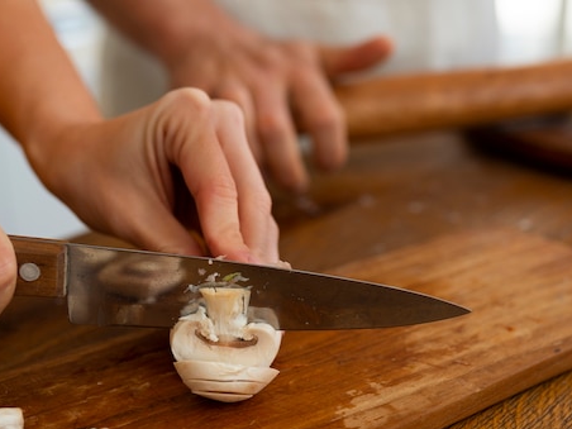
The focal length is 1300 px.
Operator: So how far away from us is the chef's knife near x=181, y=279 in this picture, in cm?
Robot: 54.9
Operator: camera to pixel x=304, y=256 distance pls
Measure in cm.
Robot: 71.3
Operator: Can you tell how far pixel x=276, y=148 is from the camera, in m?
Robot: 0.782
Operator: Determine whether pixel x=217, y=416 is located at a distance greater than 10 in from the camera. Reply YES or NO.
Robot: YES.
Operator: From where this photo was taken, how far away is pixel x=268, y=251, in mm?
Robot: 577
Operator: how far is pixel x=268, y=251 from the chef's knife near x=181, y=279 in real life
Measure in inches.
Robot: 1.9
